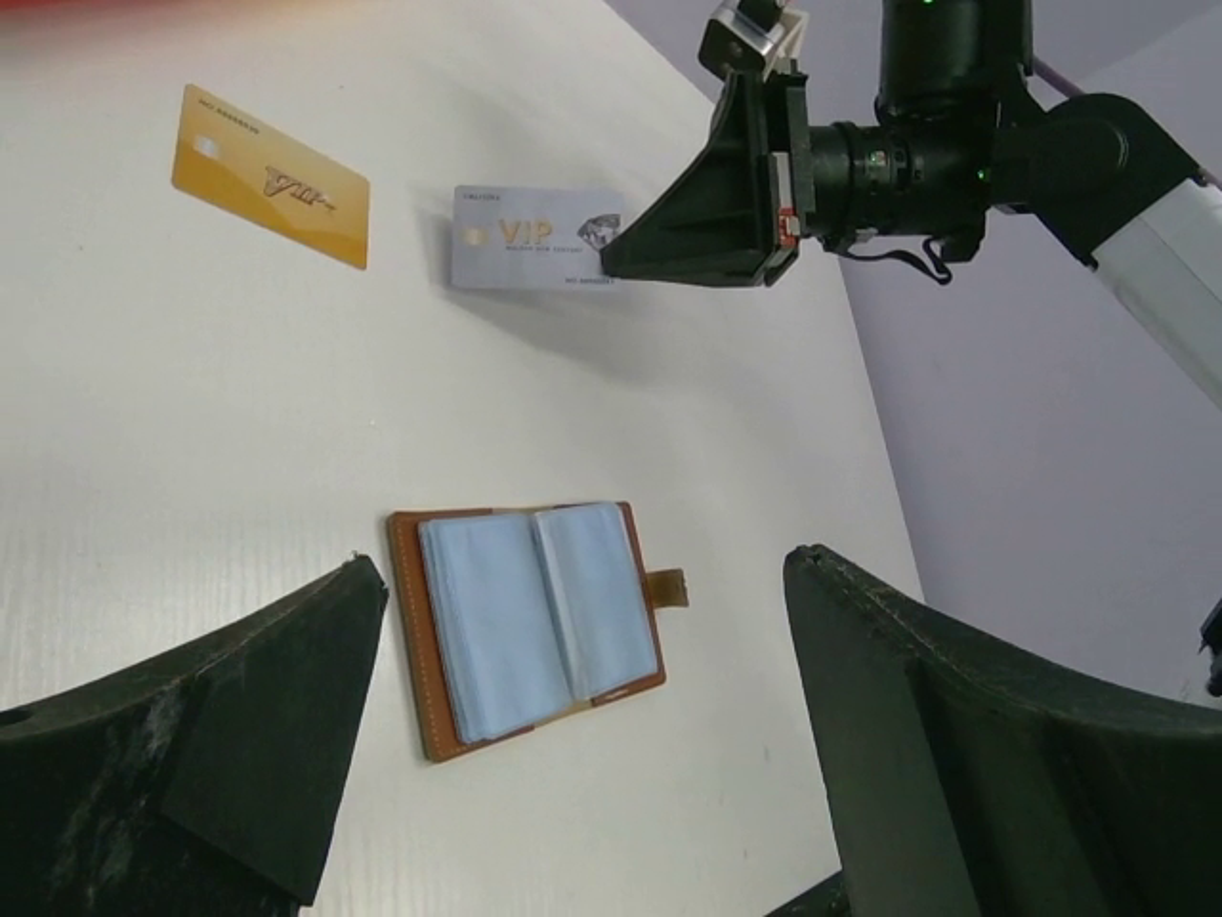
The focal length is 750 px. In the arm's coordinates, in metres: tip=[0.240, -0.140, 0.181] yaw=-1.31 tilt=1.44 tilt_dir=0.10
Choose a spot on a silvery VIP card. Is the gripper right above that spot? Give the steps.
Silvery VIP card: pixel (520, 237)
Going straight down, the gripper lands at: (218, 682)
Offset right in the image ≈ 0.079 m
Offset up in the image ≈ 0.231 m
Image right, in the arm's axes = (cos(yaw), sin(yaw)) = (cos(-1.31), sin(-1.31)) = (0.258, -0.966)
Image up, in the arm's axes = (-sin(yaw), cos(yaw)) = (0.966, 0.258)
Move = offset right × image right + offset up × image up = 0.079 × (0.258, -0.966) + 0.231 × (0.966, 0.258) = (0.244, -0.017) m
Goal = tip + move = (0.240, -0.140) + (0.244, -0.017) = (0.484, -0.157) m
Distance to move = √(0.244² + (-0.017)²) = 0.245 m
Lined up (within 0.02 m)? 0.245 ≥ 0.02, so no
